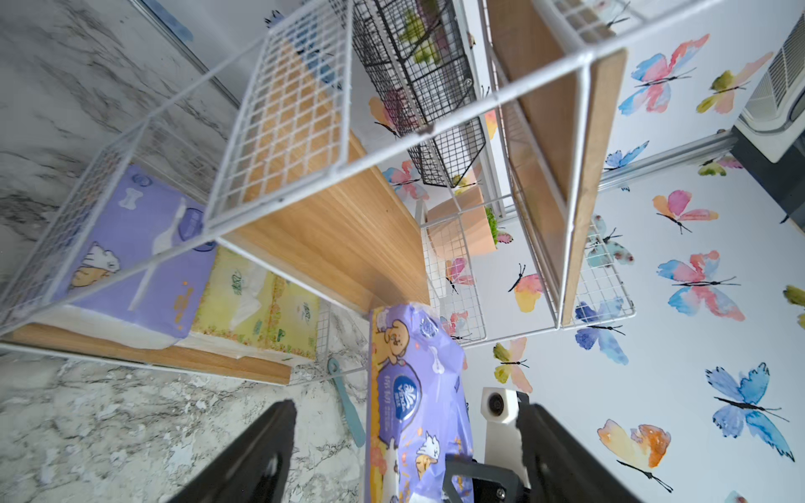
the lilac pack seen at (406, 344) observed depth: 0.190 meters
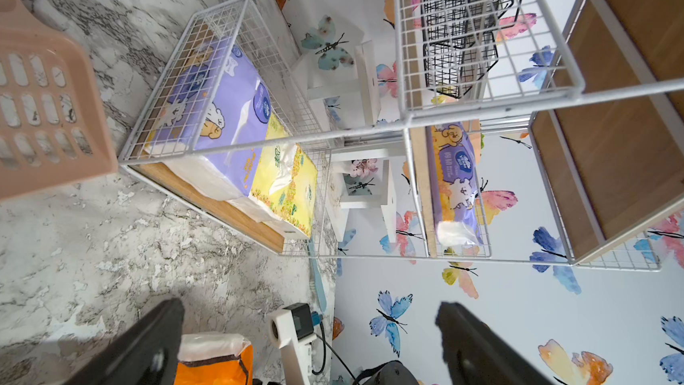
the peach slotted scoop observed depth: 0.173 meters
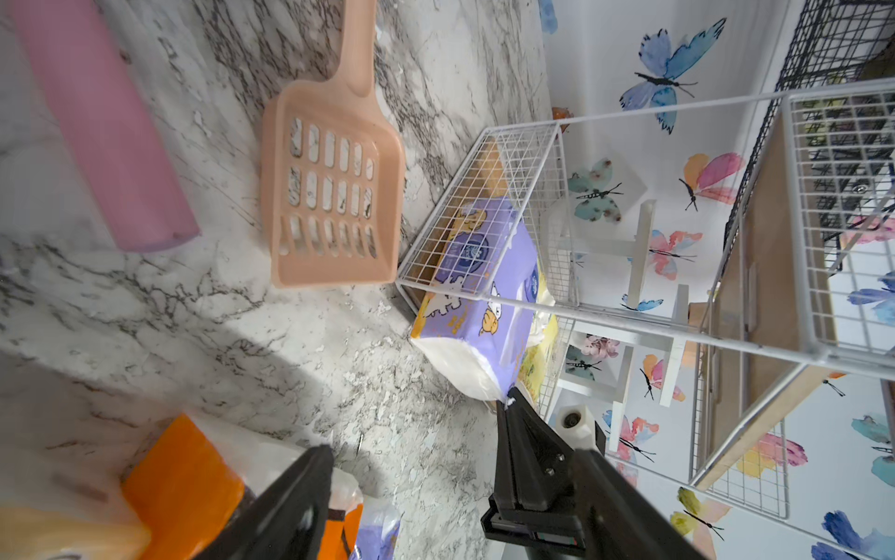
the peach slotted scoop observed depth: 0.187 meters
